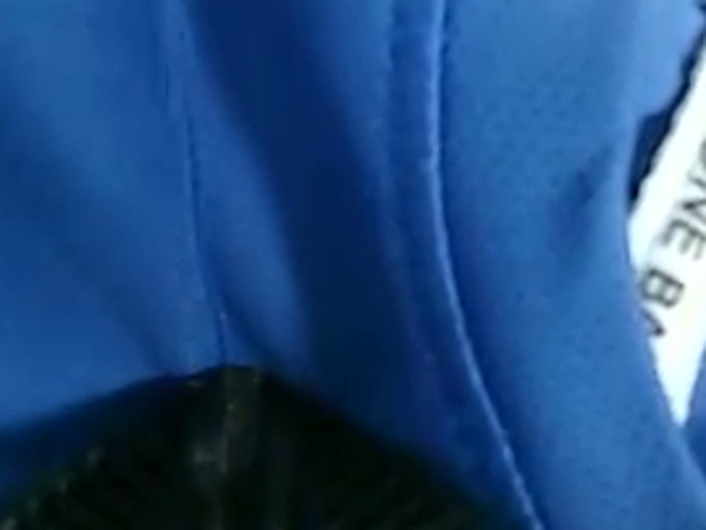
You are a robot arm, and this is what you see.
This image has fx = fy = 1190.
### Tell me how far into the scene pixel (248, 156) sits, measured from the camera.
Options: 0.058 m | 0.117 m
0.117 m

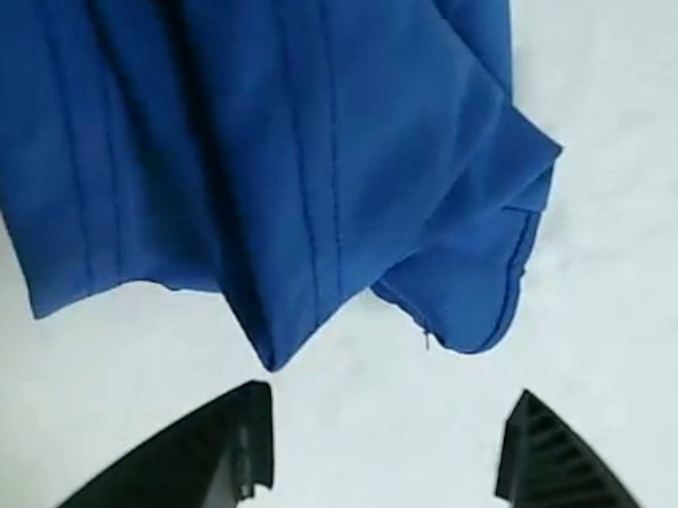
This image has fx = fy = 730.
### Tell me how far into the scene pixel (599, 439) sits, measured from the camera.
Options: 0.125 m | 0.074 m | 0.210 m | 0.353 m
0.210 m

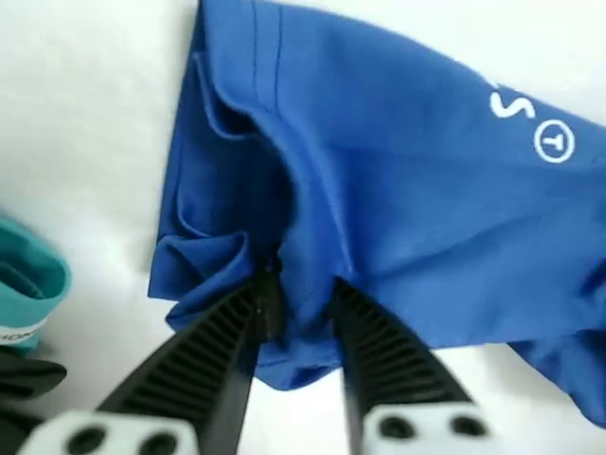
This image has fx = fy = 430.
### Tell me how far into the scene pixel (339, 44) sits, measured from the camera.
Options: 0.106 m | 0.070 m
0.106 m

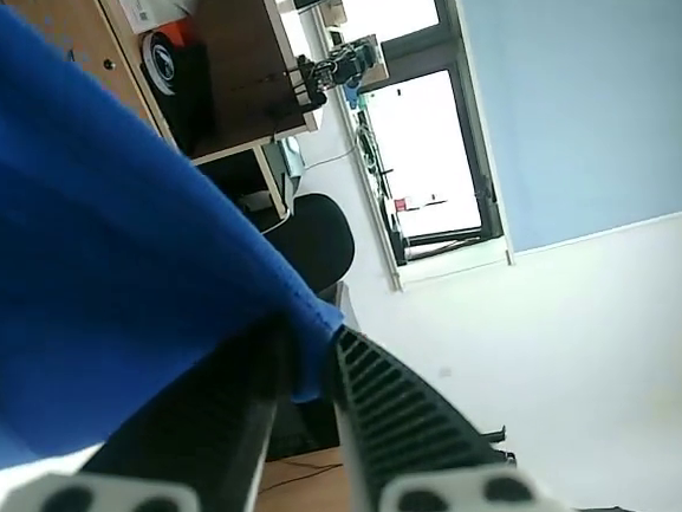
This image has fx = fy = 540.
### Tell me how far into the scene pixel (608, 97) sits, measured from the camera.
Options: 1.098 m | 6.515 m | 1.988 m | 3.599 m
1.988 m

